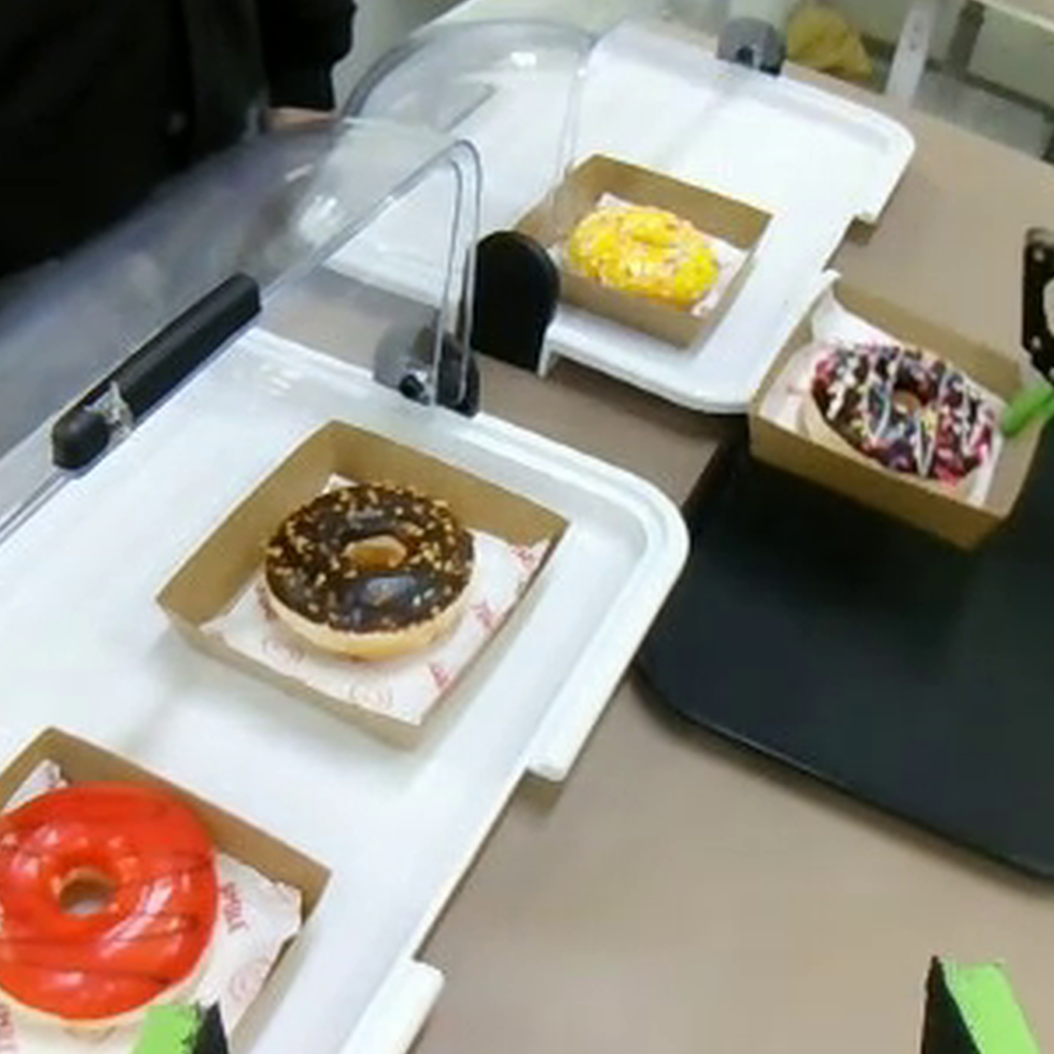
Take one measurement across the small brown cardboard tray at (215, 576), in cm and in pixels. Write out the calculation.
True size ≈ 13.2 cm
Edges: (237, 510), (500, 642)
Size in pixels = √((500 - 237)² + (642 - 510)²) = 294 px
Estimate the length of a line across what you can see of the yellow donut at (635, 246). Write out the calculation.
True size ≈ 8.8 cm
Edges: (576, 229), (717, 273)
Size in pixels = √((717 - 576)² + (273 - 229)²) = 148 px
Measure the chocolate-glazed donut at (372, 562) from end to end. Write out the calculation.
True size ≈ 8.9 cm
Edges: (264, 570), (470, 570)
Size in pixels = 470 - 264 = 206 px
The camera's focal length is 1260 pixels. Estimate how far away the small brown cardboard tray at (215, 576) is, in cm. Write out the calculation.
Distance = focal length · true size / size in pixels = 1260 · 13.2 / 294 = 56.6 cm
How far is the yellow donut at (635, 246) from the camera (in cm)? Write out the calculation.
Distance = focal length · true size / size in pixels = 1260 · 8.8 / 148 = 74.9 cm
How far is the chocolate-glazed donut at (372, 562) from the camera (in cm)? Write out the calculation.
Distance = focal length · true size / size in pixels = 1260 · 8.9 / 206 = 54.4 cm
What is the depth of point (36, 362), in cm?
39.8
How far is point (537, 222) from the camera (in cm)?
74.8
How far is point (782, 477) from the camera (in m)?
0.655
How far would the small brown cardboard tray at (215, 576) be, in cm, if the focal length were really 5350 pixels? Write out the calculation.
Distance = focal length · true size / size in pixels = 5350 · 13.2 / 294 = 240.2 cm
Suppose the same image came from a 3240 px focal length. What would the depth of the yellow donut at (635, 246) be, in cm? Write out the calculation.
Distance = focal length · true size / size in pixels = 3240 · 8.8 / 148 = 192.6 cm
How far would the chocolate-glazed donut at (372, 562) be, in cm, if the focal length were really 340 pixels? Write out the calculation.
Distance = focal length · true size / size in pixels = 340 · 8.9 / 206 = 14.7 cm
